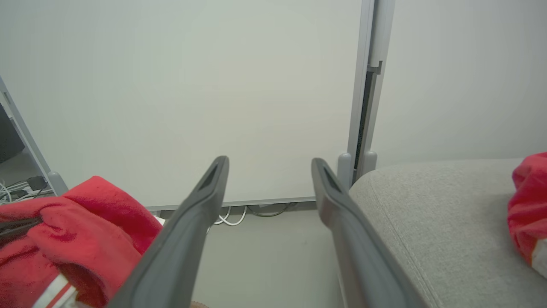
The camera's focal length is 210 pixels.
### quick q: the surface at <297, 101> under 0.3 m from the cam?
no

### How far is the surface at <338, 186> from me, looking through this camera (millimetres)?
86 mm

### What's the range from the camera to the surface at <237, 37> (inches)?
19.7 in

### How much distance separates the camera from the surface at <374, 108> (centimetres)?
59.1 cm

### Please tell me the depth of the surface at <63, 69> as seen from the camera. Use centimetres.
52.1 cm

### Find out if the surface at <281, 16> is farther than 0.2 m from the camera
yes

